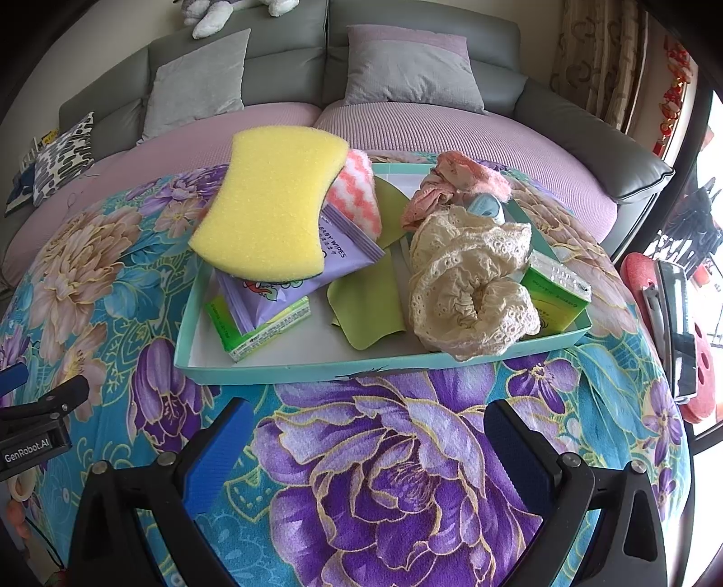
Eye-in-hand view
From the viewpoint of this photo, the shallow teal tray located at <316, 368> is 14.7 cm away.
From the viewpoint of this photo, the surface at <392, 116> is 48.7 cm away.
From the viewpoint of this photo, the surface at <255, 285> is 15.6 cm away.
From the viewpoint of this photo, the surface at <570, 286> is 13.1 cm away.
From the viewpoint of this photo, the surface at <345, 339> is 18.4 cm away.
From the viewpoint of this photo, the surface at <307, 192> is 13.3 cm away.
